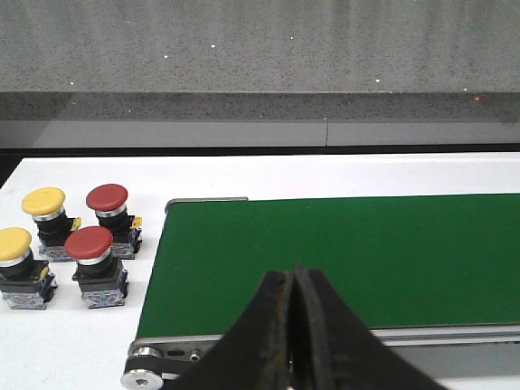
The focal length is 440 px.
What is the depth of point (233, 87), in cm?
56.6
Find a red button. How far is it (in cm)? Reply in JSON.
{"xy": [87, 243], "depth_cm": 37.7}
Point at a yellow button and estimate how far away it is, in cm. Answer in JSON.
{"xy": [45, 201], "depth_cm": 42.1}
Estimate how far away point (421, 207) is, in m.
0.429
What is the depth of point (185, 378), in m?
0.067
